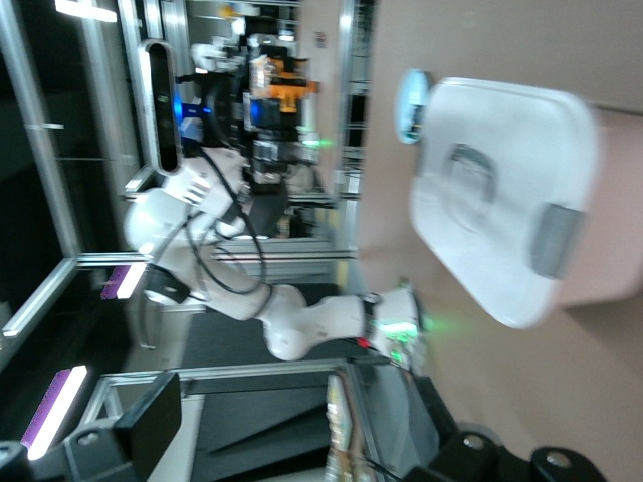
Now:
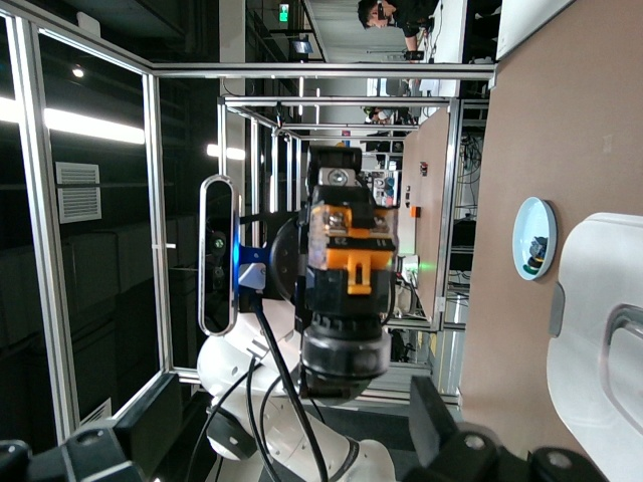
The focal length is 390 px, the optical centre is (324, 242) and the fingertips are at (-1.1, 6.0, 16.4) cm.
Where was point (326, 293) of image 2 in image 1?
[269, 113]
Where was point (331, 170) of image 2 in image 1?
[262, 35]
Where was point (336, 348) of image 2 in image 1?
[277, 145]
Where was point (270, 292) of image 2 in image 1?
[209, 140]
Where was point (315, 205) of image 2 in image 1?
[256, 59]
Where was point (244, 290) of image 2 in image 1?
[186, 140]
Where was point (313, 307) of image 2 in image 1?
[259, 125]
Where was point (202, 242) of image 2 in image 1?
[148, 97]
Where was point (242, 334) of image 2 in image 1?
[181, 182]
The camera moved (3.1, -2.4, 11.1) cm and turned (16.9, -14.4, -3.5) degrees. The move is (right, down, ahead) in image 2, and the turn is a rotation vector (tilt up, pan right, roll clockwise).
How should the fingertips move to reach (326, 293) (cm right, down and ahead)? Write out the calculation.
Same point in image 1: (269, 113)
Lens distortion: small
Without the rotation = (269, 113) rotated by (-16.9, 14.4, 3.5) degrees = (373, 233)
Parallax in y = 233 - 293 = -60 px
Pixels from centre = 233 - 242 = -9 px
Depth = (focal length * move down - pixels from centre * move ahead) / parallax = (390 * (-2.4) - (-9) * 11.1) / (-60) = (-936 - (-99.9)) / (-60) = -836.1 / (-60) = 13.9 cm
Right of the camera = (x - centre x) * depth / focal length = (326 - 324) * 13.9 / 390 = 0.1 cm
Down from the camera = (y - centre y) * depth / focal length = (293 - 242) * 13.9 / 390 = 1.8 cm
From the fingertips = (right, down, depth) - fingertips = (0.1, 1.8, 13.9) - (-1.1, 6.0, 16.4) = (1.2, -4.2, -2.5) cm
Would the fingertips close on that exact spot? no
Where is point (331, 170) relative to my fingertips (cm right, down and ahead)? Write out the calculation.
Same point in image 1: (262, 35)
Lens distortion: small
Without the rotation = (262, 35) rotated by (-16.9, 14.4, 3.5) degrees = (371, 167)
Parallax in x = 371 - 331 = 40 px
Pixels from centre = 371 - 324 = 47 px
Depth = (focal length * move right - pixels from centre * move ahead) / parallax = (390 * 3.1 - 47 * 11.1) / 40 = (1209 - 521.7) / 40 = 687.3 / 40 = 17.2 cm
Right of the camera = (x - centre x) * depth / focal length = (331 - 324) * 17.2 / 390 = 0.3 cm
Down from the camera = (y - centre y) * depth / focal length = (170 - 242) * 17.2 / 390 = -3.2 cm
From the fingertips = (right, down, depth) - fingertips = (0.3, -3.2, 17.2) - (-1.1, 6.0, 16.4) = (1.4, -9.2, 0.8) cm
Would the fingertips close on that exact spot? no
